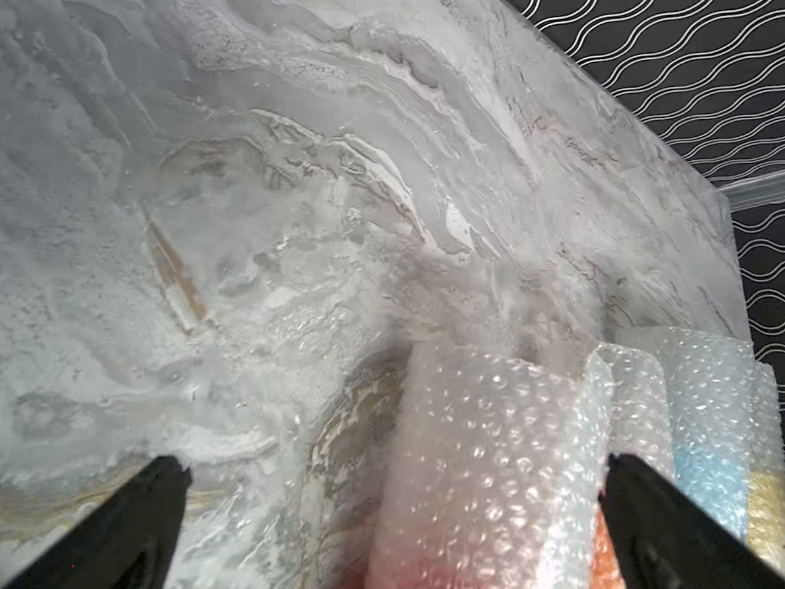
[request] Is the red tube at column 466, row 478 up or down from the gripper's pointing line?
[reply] down
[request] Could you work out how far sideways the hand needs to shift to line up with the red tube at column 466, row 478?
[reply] 0.028m right
